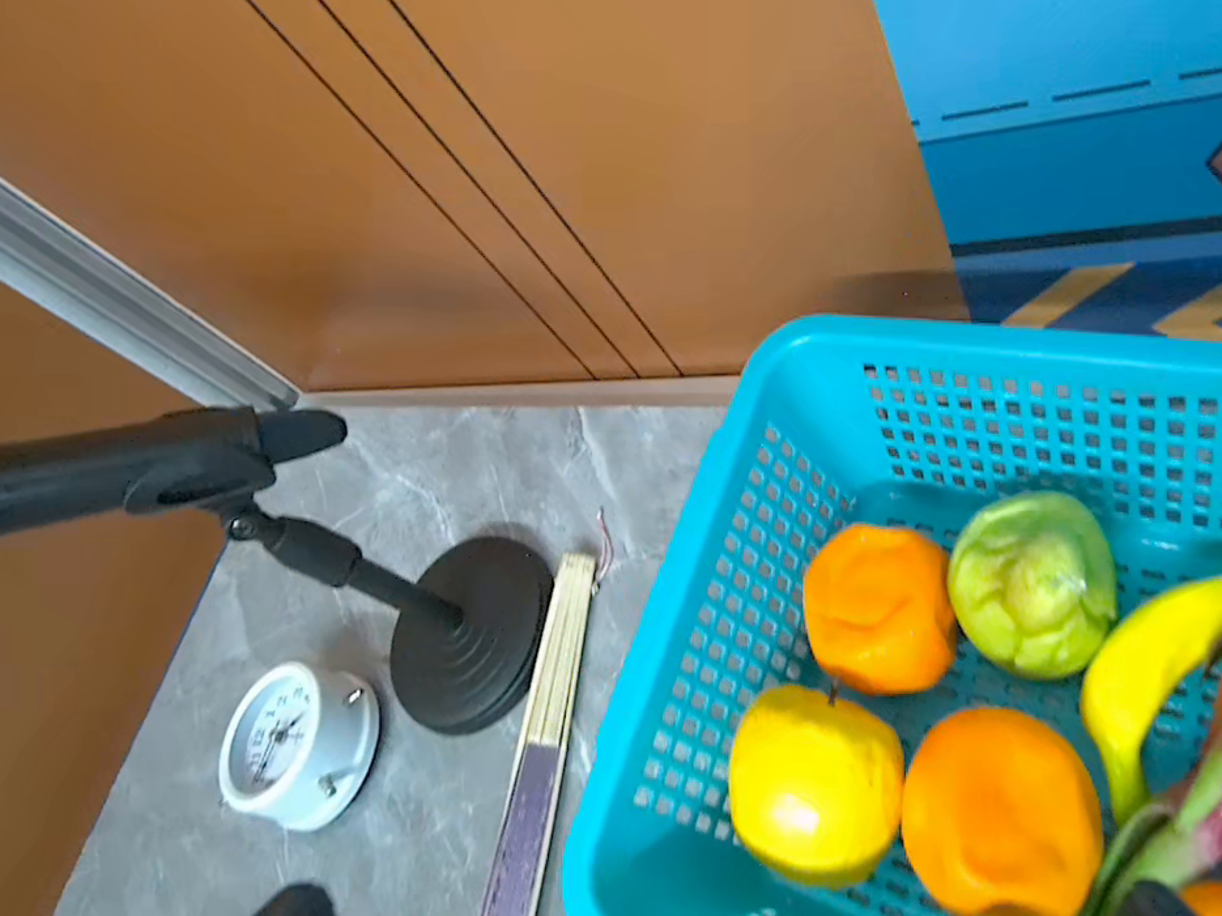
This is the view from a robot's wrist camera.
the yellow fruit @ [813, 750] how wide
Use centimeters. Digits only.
7
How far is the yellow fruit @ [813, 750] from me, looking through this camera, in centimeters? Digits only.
35
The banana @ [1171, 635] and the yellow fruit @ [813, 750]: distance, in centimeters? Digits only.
15
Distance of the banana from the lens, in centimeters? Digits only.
35
